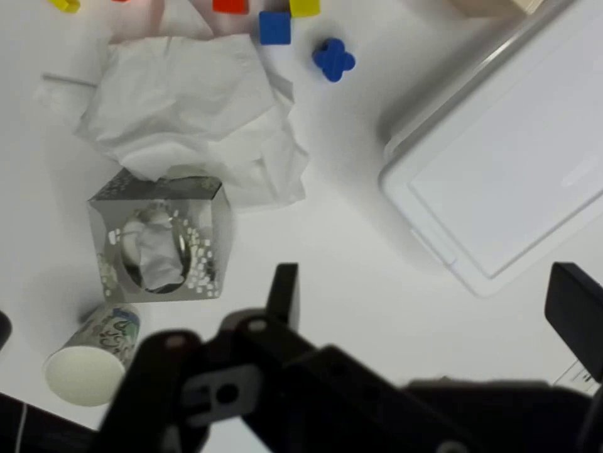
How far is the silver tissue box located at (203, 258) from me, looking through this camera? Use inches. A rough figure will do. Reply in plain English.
It's roughly 18 inches from the lens.
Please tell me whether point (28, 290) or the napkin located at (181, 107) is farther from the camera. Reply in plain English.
Point (28, 290) sits farther back.
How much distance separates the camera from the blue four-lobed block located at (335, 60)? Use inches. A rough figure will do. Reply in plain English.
Its depth is about 19 inches.
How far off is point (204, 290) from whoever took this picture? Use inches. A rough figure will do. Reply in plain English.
I'd say 19 inches.
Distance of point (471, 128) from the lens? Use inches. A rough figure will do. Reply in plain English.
Point (471, 128) sits about 17 inches away.
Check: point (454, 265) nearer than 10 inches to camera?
Nope
